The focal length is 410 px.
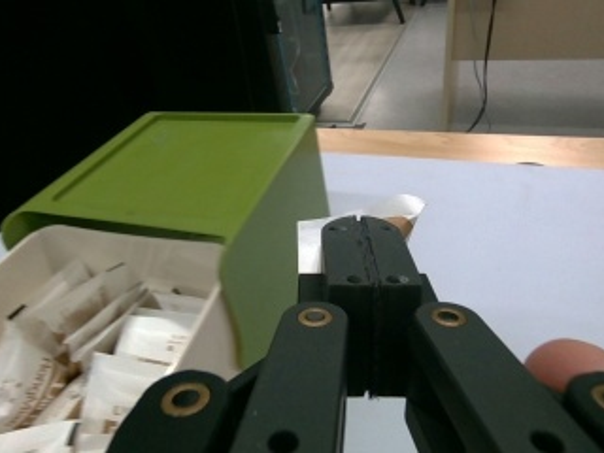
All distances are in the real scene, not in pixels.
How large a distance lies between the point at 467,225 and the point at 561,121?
166.3 cm

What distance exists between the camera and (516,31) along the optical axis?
130.1 cm

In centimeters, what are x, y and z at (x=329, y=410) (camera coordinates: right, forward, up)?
(0.3, 5.2, -2.3)

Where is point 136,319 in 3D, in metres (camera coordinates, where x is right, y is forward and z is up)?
(-0.089, 0.227, -0.051)

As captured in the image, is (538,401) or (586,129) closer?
(538,401)

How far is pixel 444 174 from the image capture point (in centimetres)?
40.5

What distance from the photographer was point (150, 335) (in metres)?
0.222

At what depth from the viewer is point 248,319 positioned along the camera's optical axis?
8.08 inches

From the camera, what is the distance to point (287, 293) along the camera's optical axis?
25.0 centimetres

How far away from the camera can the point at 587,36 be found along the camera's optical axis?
1245mm

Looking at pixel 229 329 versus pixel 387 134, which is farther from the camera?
pixel 387 134

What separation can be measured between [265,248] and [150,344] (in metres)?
0.079

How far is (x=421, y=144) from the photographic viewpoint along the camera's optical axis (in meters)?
0.487

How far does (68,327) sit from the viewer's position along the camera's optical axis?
0.230 meters

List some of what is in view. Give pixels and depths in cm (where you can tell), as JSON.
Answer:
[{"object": "green box", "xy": [197, 185], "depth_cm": 22.7}, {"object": "sachet", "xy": [397, 206]}]

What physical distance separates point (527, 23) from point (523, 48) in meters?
0.079

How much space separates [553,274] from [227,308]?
24.2cm

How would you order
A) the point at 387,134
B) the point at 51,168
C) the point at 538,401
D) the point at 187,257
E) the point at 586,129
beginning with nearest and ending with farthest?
1. the point at 538,401
2. the point at 187,257
3. the point at 387,134
4. the point at 51,168
5. the point at 586,129
